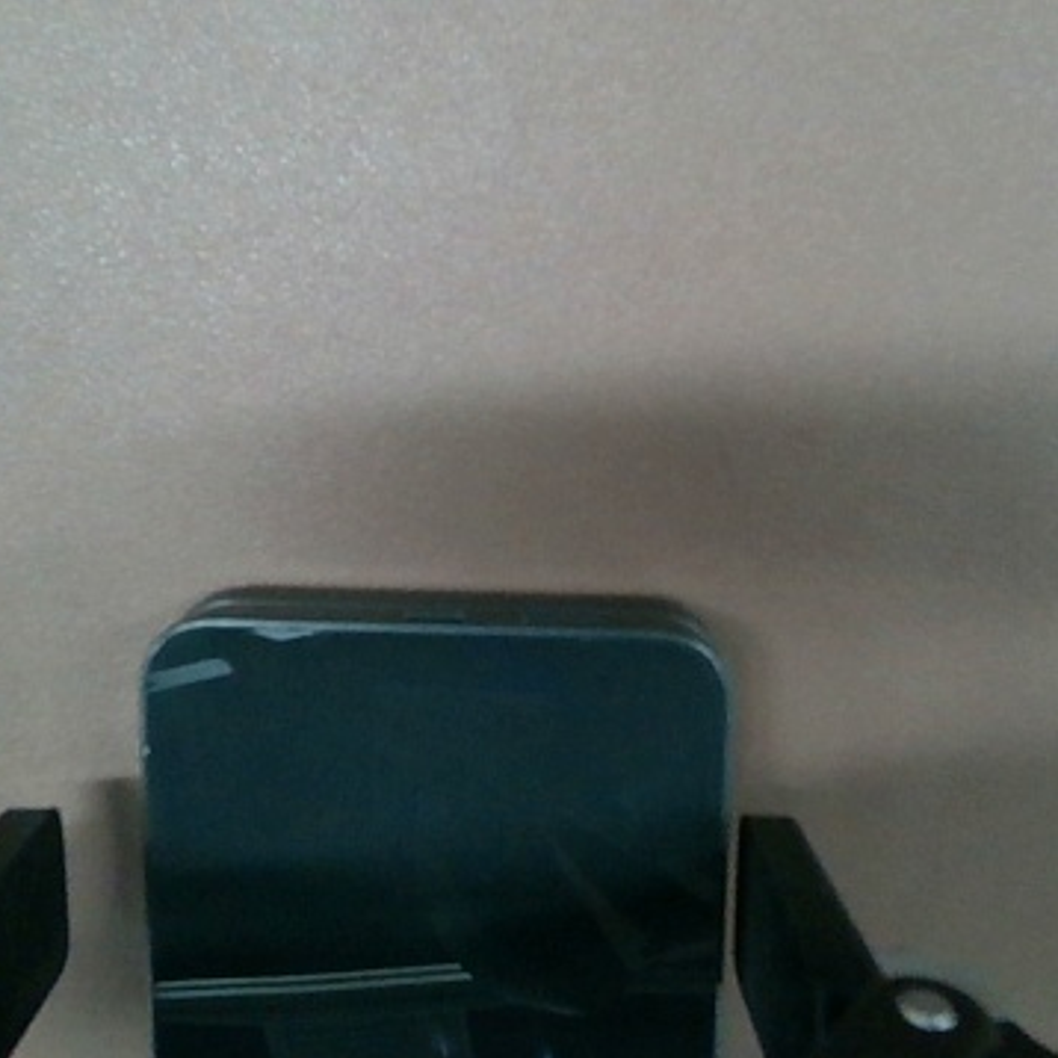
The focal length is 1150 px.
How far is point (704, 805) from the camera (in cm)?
13.8
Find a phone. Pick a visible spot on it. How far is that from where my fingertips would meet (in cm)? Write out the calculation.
Where the fingertips would meet: pixel (410, 843), depth ~ 16.4 cm
Phone: pixel (435, 849), depth ~ 14.0 cm
Forward = object depth - fingertip depth = 14.0 - 16.4 = -2.4 cm
Right of the fingertips ~ 0.5 cm
Down from the fingertips ~ -0.8 cm
Total distance = sqrt(forward**2 + right**2 + down**2) = sqrt((-2.4)**2 + 0.5**2 + (-0.8)**2) = 2.6 cm
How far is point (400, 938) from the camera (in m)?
0.141
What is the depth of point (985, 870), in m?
0.152
